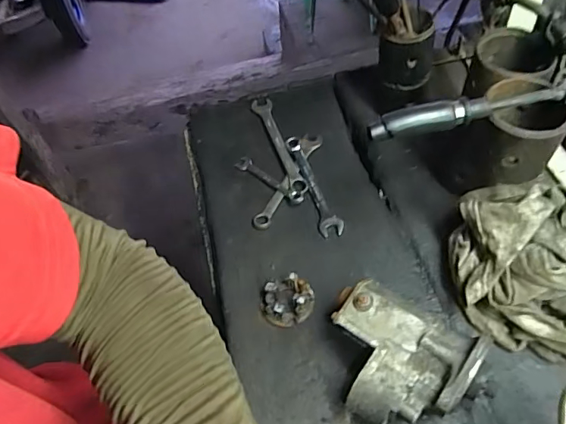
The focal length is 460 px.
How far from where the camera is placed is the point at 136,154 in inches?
79.65

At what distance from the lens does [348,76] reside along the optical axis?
85.0 cm

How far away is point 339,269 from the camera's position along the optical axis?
65.8 cm

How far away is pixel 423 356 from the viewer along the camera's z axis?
19.27 inches

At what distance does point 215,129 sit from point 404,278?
0.427m

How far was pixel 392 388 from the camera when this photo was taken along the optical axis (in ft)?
1.564

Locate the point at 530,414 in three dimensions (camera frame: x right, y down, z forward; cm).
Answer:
(28.1, 23.0, 51.8)

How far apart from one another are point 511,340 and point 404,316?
5.84 inches

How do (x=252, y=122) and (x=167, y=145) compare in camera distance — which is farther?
(x=167, y=145)

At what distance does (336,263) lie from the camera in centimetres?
66.7

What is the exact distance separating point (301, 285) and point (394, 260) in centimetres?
13.9

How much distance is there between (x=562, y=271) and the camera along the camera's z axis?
1.580 ft

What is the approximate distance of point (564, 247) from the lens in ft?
1.583

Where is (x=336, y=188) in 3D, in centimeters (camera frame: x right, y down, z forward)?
(8.9, -3.9, 75.6)

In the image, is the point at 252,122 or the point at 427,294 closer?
the point at 427,294

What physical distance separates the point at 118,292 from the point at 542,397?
496 mm

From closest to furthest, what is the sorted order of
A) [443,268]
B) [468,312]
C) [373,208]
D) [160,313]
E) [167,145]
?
[160,313] < [468,312] < [443,268] < [373,208] < [167,145]

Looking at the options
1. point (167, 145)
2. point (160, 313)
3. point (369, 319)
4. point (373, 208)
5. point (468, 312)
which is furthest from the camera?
point (167, 145)

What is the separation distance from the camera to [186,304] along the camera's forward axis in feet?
0.957

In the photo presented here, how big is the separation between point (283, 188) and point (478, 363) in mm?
395

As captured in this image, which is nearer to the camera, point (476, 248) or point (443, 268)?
point (476, 248)

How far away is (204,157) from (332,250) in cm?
29.0

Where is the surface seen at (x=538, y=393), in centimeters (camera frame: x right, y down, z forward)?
(29.5, 21.0, 52.7)
